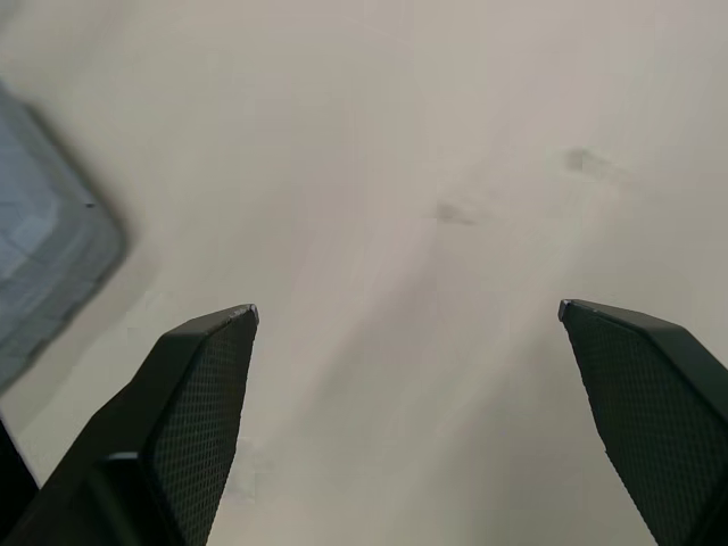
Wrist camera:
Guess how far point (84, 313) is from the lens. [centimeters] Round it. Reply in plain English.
The range from the camera to point (84, 313) is 23 centimeters.
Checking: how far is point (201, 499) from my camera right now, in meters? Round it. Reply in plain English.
From the viewpoint of this photo, point (201, 499) is 0.07 meters away.
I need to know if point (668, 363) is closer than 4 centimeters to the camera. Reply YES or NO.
NO
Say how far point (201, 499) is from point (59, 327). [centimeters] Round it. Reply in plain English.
The estimated distance from point (59, 327) to point (201, 499) is 21 centimeters.
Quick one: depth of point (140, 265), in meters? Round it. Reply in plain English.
Point (140, 265) is at a depth of 0.23 meters.
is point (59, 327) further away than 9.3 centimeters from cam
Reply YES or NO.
YES
